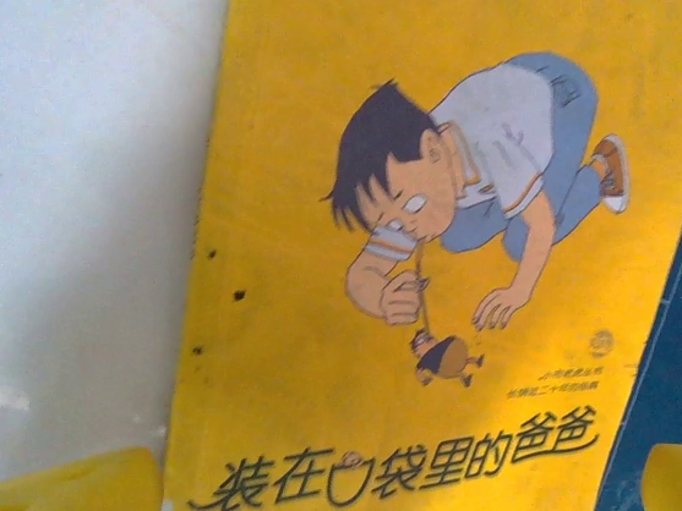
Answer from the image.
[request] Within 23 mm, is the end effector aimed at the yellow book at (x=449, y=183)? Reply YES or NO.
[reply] NO
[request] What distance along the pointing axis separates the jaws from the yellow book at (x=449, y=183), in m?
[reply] 0.058 m
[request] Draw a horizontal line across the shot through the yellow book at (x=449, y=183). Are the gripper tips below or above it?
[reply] below
